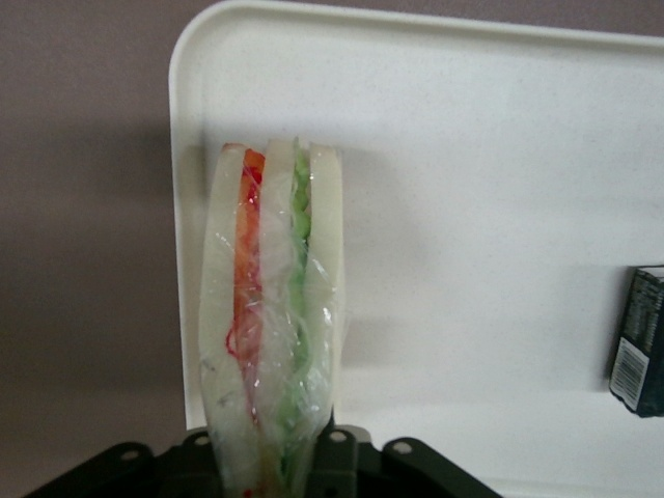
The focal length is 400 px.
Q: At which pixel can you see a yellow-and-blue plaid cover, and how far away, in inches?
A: Not in view
Q: Give a pixel on the tray, and its distance along the optical axis in inches.
A: [498, 187], 7.6 inches
Q: What's the distance to the sandwich from the camera position, in inches?
A: 4.7
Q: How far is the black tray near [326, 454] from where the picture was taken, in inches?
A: Not in view
